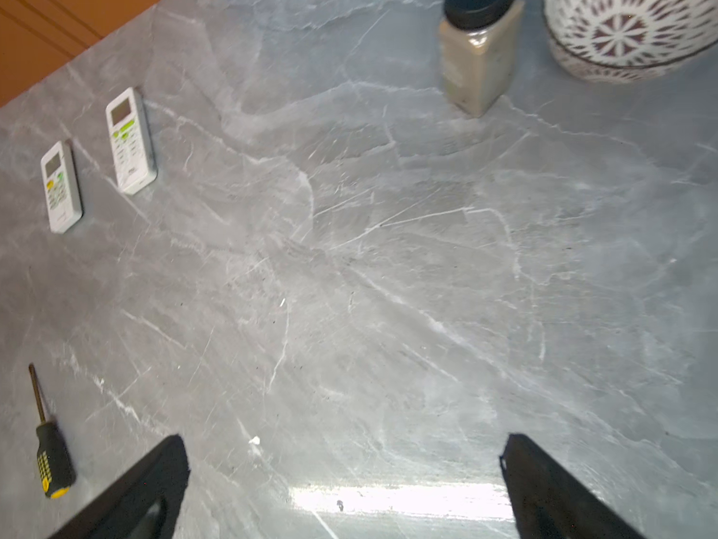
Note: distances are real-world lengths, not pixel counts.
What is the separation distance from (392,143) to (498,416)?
0.24 m

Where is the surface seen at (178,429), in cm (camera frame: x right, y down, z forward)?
(-20.9, 17.2, 36.3)

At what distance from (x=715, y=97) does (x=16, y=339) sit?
2.833ft

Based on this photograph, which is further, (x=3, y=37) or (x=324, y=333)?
(x=3, y=37)

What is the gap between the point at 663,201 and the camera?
0.24 meters

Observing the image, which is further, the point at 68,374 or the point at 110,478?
the point at 68,374

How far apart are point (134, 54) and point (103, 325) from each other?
378mm

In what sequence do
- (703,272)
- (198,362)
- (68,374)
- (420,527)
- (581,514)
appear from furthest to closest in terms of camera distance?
(68,374) → (198,362) → (420,527) → (703,272) → (581,514)

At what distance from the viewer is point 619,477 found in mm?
235

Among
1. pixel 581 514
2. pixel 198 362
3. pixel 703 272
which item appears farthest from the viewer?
pixel 198 362

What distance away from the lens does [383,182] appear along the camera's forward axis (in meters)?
0.32

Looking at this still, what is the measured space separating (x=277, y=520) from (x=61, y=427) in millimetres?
355

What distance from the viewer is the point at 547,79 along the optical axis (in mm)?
278

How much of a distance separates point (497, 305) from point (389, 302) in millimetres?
91

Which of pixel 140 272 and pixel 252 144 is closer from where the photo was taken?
pixel 252 144

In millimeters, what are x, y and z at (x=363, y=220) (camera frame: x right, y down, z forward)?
(3, -45, 319)

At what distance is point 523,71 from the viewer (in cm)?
28.5

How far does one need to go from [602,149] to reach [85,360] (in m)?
0.62

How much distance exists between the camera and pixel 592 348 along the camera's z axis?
24.9cm

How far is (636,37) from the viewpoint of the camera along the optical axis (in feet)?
0.81

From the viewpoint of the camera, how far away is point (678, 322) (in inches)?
9.25

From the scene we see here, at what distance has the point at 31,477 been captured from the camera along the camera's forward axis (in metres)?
0.44

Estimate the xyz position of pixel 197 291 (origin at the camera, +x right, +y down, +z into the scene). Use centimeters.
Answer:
(-19.4, 2.4, 37.6)
